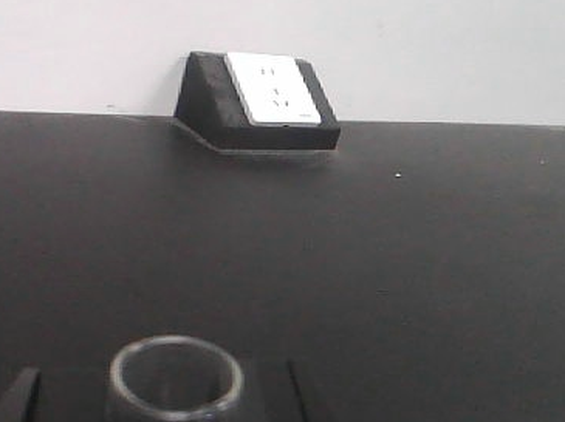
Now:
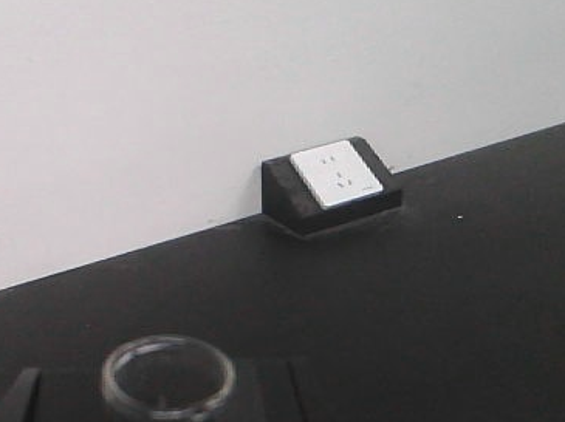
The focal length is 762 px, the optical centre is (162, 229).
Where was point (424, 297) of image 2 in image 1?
[358, 242]
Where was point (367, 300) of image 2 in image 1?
[289, 229]
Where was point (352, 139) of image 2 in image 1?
[297, 60]
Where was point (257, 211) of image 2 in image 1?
[169, 110]
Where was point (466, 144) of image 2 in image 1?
[408, 113]
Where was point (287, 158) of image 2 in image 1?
[221, 55]
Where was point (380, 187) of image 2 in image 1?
[318, 119]
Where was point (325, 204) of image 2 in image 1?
[255, 119]
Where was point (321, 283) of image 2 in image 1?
[234, 200]
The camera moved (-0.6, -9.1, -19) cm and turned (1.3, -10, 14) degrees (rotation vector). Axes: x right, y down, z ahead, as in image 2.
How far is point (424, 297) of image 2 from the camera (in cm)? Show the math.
Match in image 1: (358, 242)
Lens distortion: small
With the camera's turn undone = (358, 242) rotated by (-1.3, 10, -14) degrees = (506, 193)
Disparity in y = 193 - 297 = -104 px
Pixels from centre = 193 - 229 = -36 px
Depth = (focal length × move down - pixels from centre × move ahead) / disparity = (762 × (-9.1) - (-36) × (-19)) / (-104) = (-6934.2 - 684) / (-104) = -7618.2 / (-104) = 73.3 cm
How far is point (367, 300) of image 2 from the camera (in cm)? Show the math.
Match in image 1: (289, 229)
Lens distortion: small
With the camera's turn undone = (289, 229) rotated by (-1.3, 10, -14) degrees = (428, 198)
Disparity in y = 198 - 300 = -102 px
Pixels from centre = 198 - 229 = -31 px
Depth = (focal length × move down - pixels from centre × move ahead) / disparity = (762 × (-9.1) - (-31) × (-19)) / (-102) = (-6934.2 - 589) / (-102) = -7523.2 / (-102) = 73.8 cm
